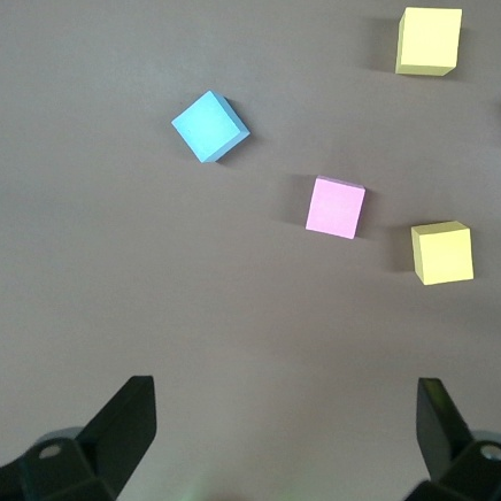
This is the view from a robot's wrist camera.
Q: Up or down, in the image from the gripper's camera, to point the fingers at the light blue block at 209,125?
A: Up.
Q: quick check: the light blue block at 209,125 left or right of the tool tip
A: Left.
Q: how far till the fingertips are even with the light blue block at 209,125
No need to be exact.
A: 0.37 metres.
